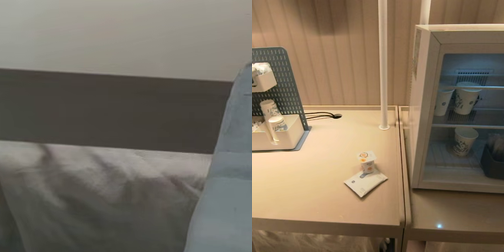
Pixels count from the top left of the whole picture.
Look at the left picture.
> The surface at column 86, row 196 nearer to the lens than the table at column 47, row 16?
no
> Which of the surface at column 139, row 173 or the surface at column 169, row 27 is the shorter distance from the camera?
the surface at column 169, row 27
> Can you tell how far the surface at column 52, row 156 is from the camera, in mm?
781 millimetres
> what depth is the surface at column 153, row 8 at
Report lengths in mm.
468 millimetres
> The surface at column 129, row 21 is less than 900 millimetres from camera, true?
yes
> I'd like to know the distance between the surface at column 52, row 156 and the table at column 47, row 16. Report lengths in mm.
335 millimetres
